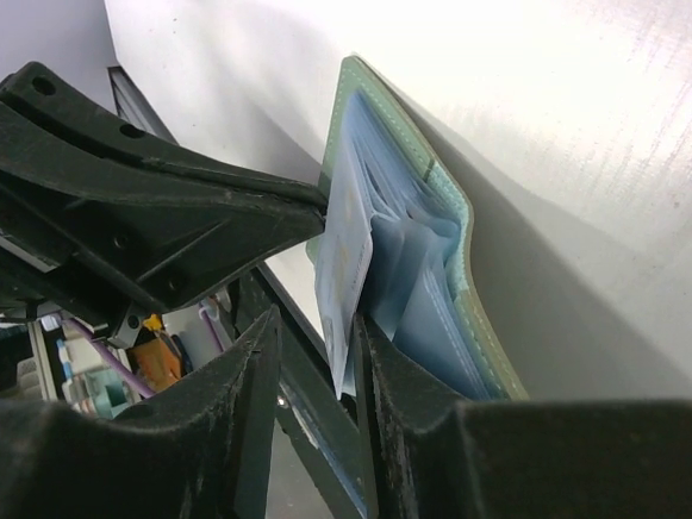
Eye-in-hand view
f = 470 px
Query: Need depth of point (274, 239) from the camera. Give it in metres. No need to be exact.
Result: Roughly 0.19 m.
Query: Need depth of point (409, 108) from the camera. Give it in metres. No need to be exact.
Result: Roughly 0.14 m.
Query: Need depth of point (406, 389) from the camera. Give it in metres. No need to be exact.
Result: Roughly 0.08 m.
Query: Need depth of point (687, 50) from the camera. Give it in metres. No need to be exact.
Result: Roughly 0.08 m.
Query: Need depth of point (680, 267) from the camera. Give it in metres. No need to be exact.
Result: Roughly 0.09 m.
